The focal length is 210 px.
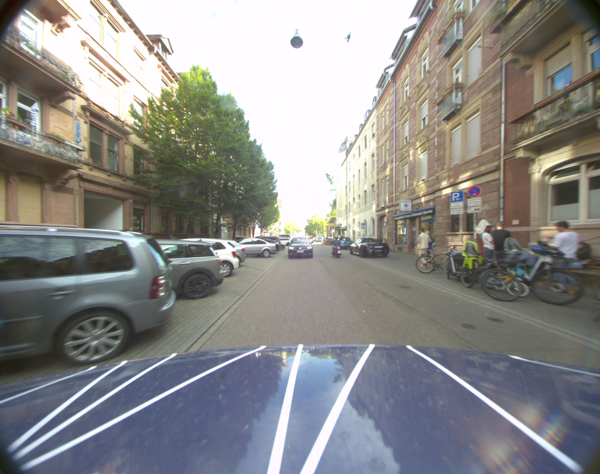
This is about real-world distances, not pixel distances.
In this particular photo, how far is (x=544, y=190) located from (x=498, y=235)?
7.73ft

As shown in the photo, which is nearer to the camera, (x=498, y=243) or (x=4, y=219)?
(x=498, y=243)

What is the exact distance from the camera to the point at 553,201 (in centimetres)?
720

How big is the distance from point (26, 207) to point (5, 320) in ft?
37.9

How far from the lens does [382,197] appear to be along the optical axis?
19.9 metres

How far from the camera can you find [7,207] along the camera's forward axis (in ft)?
27.7

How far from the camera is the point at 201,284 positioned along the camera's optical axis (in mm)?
5160

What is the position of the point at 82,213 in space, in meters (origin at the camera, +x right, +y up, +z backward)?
(-11.81, 1.39, -11.36)

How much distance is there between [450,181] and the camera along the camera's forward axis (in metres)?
11.4

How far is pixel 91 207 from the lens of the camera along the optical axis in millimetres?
14274

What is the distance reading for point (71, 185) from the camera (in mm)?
10751

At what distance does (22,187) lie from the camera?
9016mm

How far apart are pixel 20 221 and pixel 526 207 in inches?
791

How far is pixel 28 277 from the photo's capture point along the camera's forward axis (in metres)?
2.29

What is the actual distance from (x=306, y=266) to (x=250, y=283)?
473 cm

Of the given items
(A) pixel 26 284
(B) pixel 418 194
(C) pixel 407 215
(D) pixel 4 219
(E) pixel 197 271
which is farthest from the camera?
(C) pixel 407 215

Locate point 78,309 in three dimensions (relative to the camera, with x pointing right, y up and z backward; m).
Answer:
(-2.58, -0.81, -2.44)

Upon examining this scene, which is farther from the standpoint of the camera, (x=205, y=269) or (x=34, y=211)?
(x=34, y=211)

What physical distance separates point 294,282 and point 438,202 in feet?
33.0

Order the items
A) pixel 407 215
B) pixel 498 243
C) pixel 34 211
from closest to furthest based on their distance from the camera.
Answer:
pixel 498 243 → pixel 34 211 → pixel 407 215

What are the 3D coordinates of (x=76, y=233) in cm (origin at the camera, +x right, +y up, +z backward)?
(-1183, 32, -1110)

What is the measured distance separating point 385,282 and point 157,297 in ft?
22.0

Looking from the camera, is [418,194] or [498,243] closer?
[498,243]
